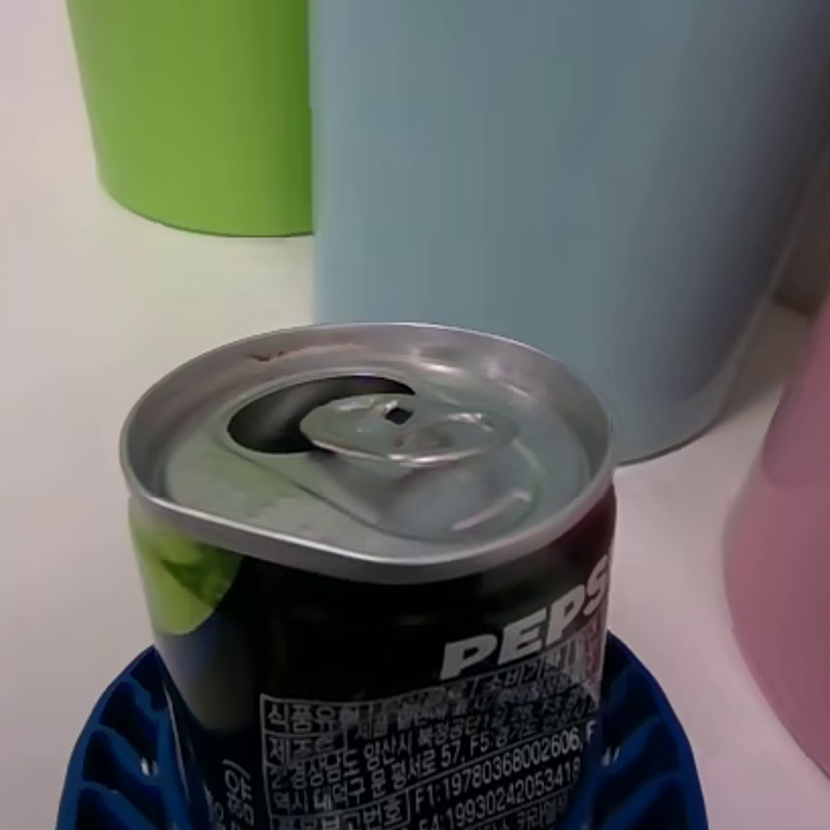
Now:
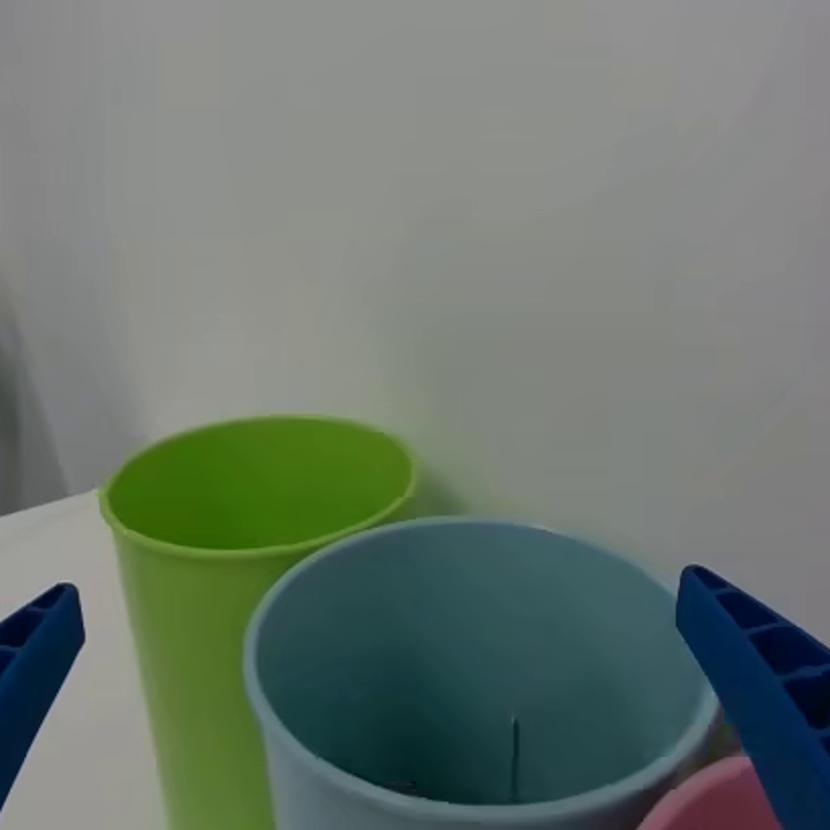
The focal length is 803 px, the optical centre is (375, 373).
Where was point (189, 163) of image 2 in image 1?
out of view
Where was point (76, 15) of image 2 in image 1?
out of view
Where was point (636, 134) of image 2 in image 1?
out of view
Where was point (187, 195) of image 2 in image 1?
out of view
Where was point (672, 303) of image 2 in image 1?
out of view
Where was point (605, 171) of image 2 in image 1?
out of view
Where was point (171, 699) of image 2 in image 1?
out of view
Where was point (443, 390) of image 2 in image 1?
out of view
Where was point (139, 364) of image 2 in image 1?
out of view
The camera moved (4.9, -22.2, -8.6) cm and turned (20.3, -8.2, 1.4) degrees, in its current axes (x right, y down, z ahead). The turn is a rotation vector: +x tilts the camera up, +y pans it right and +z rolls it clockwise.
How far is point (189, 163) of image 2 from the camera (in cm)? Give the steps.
Same point in image 1: out of view, so can't triangulate
Depth ≈ 65.3 cm
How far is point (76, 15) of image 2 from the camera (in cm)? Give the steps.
Same point in image 1: out of view, so can't triangulate
Depth ≈ 80.5 cm
